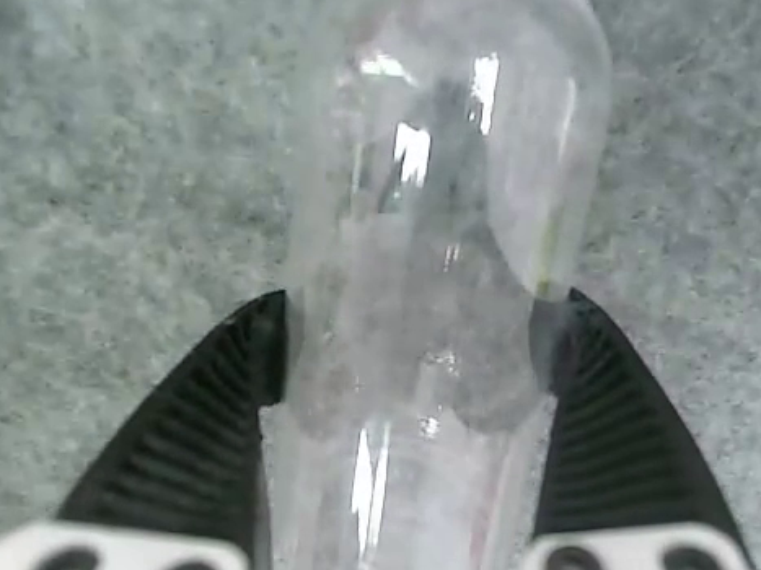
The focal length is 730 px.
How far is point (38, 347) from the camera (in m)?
0.140
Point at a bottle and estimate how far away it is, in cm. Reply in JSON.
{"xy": [457, 75], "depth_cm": 11.0}
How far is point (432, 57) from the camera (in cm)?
10.9
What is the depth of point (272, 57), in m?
0.118
